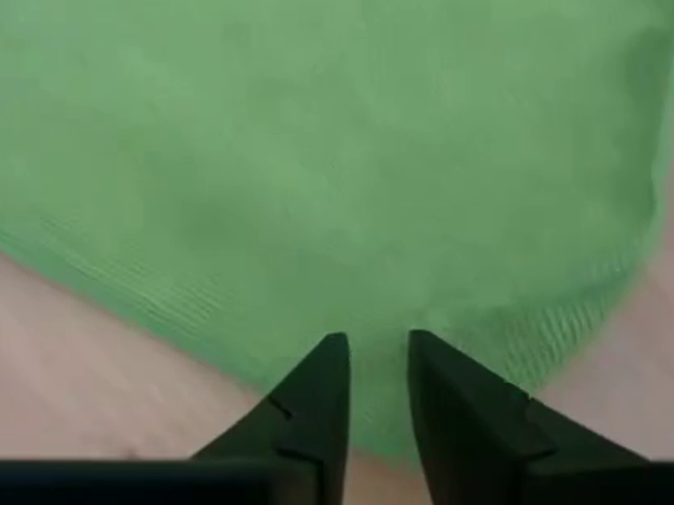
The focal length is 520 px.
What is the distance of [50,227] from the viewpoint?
0.14 meters

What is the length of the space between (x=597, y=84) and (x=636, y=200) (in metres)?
0.04

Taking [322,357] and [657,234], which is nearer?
[322,357]

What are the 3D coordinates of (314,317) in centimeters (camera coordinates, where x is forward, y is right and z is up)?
(13.5, -0.6, -1.7)

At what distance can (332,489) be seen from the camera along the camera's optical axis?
0.07m

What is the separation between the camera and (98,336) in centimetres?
13.2

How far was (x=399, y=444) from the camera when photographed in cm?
12.6

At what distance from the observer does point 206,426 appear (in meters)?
0.13

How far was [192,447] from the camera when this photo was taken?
125 mm

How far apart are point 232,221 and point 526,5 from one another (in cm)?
11.4

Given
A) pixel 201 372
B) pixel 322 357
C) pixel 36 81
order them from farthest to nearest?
pixel 36 81
pixel 201 372
pixel 322 357

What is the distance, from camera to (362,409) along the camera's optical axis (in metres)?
0.13

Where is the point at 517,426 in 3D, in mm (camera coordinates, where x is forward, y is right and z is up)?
(65, 23, -22)

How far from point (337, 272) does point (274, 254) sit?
0.02 metres

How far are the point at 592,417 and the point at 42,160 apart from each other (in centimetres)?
16.1

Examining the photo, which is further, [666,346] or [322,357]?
[666,346]

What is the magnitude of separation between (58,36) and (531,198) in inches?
5.78

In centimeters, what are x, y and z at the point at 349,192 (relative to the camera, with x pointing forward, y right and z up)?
(14.5, 0.3, 1.7)

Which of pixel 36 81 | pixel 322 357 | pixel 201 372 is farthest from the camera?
pixel 36 81

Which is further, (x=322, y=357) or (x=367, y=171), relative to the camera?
(x=367, y=171)

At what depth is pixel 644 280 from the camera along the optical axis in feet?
0.46

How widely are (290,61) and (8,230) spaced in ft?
0.30

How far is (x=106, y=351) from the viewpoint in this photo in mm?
131
